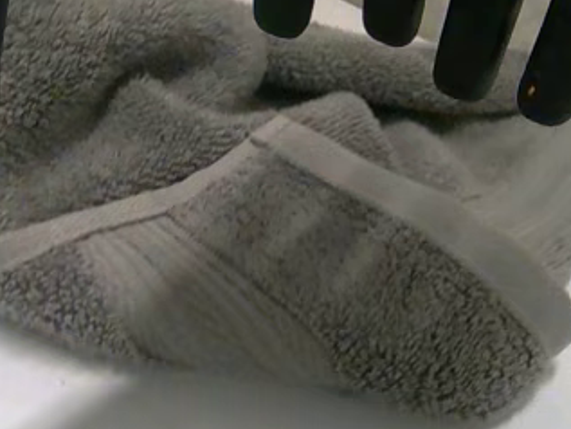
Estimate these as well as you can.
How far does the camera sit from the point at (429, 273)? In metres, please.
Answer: 0.204 metres.
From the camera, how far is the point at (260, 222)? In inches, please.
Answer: 8.1 inches.
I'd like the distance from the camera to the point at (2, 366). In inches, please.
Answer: 6.6 inches.
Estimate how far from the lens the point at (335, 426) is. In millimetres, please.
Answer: 187 millimetres.
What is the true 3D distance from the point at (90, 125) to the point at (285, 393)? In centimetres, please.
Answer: 10.4 centimetres.
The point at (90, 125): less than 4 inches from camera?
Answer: No.
